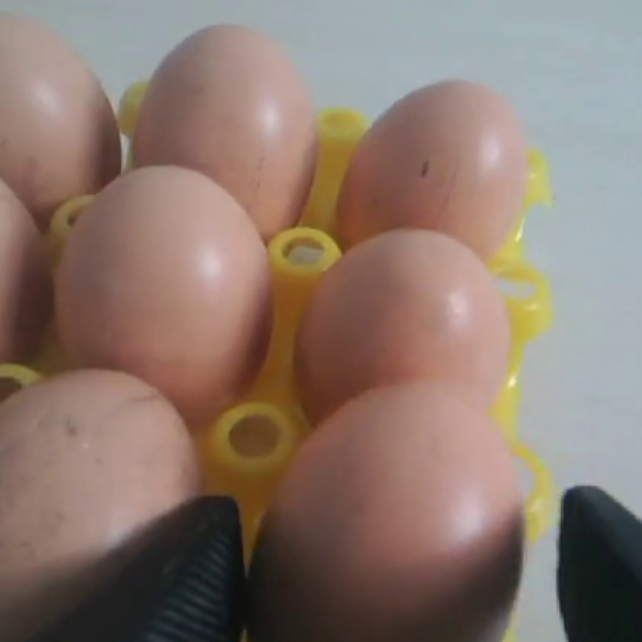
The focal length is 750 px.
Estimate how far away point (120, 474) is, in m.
0.111
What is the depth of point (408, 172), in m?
0.162
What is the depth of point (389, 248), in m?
0.135
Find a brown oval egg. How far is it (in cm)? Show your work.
Location: (226, 114)
Endpoints: (155, 72), (314, 167)
Span in pixels = √((314 − 155)² + (167 − 72)²) = 185 px
True span ≈ 3.9 cm
Depth = focal length × true span / span in pixels = 750 × 3.9 / 185 = 15.8 cm
